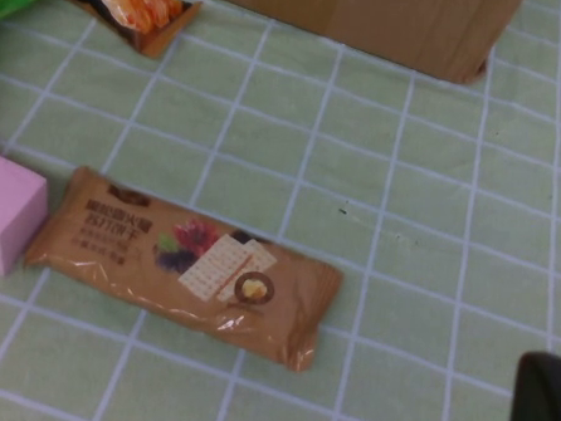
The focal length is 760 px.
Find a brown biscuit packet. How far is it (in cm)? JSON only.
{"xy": [161, 256], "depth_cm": 34.6}
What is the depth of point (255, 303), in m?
0.34
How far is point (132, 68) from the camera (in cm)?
43.6
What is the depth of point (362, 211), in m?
0.41
